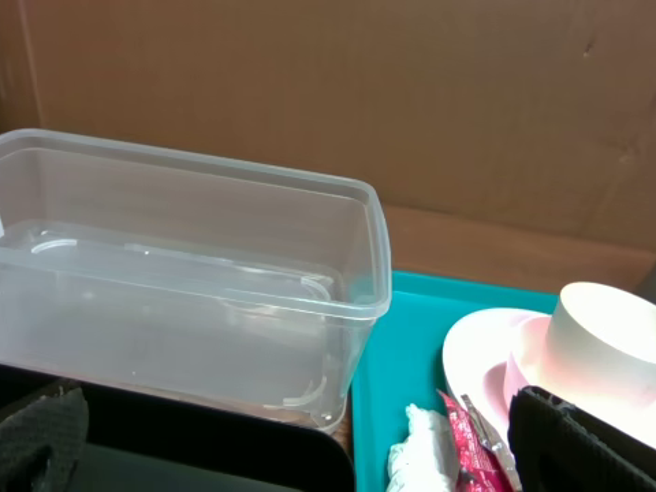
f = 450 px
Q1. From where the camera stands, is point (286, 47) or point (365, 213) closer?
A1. point (365, 213)

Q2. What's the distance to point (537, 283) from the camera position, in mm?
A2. 502 millimeters

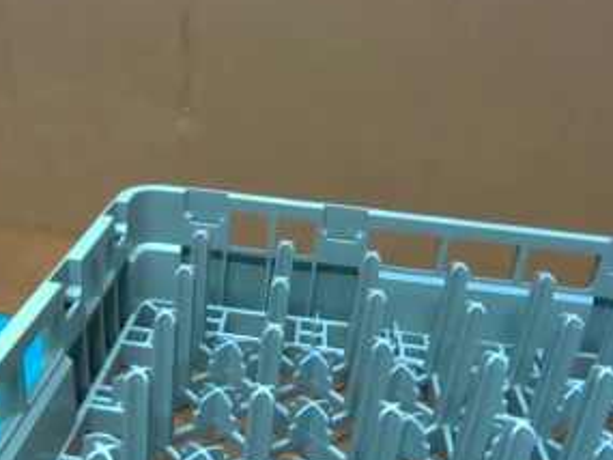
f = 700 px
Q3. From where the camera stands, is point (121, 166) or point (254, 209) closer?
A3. point (254, 209)

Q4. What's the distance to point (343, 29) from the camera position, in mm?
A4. 555 millimeters

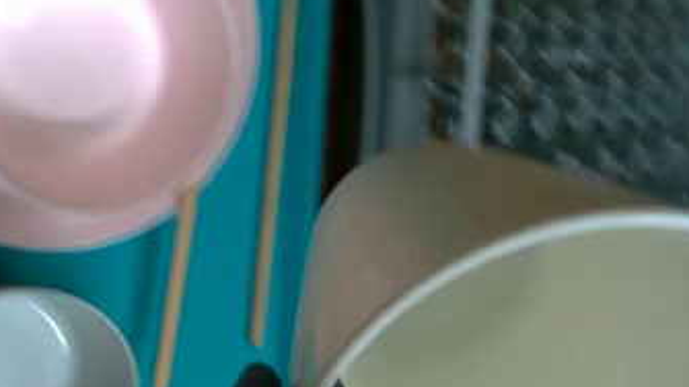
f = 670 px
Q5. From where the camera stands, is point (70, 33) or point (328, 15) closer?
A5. point (70, 33)

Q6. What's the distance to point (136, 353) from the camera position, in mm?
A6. 351 millimeters

